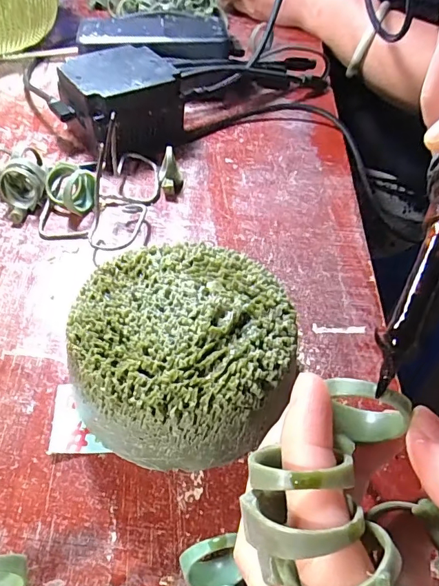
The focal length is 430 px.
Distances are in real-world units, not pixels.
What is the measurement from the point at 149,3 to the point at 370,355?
0.481 metres

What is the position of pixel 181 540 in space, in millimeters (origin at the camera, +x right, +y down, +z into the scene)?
(-15, 100, 162)

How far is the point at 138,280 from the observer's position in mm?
203

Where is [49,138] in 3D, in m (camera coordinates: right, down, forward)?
(-0.143, -0.127, 0.370)

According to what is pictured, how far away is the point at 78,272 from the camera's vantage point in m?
0.264

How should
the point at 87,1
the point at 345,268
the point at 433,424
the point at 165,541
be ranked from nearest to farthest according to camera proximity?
the point at 433,424
the point at 165,541
the point at 345,268
the point at 87,1

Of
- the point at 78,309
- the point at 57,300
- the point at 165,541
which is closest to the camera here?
the point at 165,541

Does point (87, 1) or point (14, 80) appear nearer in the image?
point (14, 80)

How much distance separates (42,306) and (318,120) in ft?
0.979

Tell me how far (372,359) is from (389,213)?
506 mm

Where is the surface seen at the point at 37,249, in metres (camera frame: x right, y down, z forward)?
(-0.118, -0.027, 0.277)

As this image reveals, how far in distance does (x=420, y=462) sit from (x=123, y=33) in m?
0.409

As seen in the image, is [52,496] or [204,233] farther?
[204,233]

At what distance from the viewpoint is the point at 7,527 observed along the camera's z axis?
15.9cm

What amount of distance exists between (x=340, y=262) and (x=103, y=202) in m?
0.168

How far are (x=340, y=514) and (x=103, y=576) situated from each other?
0.348ft

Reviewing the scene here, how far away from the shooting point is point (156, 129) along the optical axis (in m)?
0.358

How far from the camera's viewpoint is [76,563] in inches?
6.00

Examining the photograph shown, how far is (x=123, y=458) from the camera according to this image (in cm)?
18.3

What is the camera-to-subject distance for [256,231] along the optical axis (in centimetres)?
30.4

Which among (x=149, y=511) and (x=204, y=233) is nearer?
(x=149, y=511)

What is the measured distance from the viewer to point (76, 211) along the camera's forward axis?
0.300 meters

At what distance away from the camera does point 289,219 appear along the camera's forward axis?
317mm
